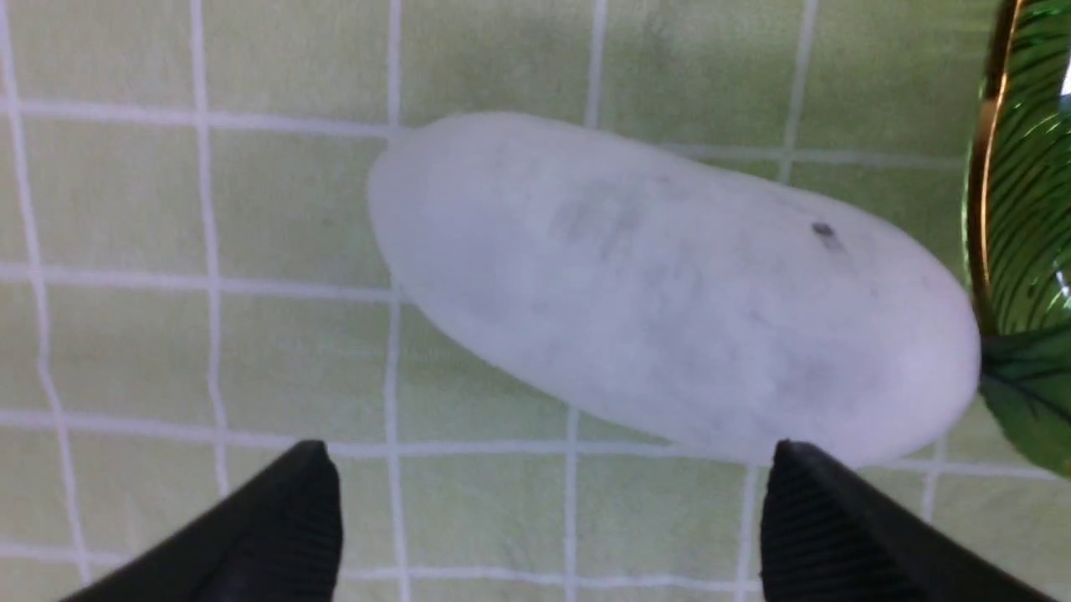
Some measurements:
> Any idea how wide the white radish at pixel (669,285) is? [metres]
0.054
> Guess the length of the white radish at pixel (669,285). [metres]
0.126
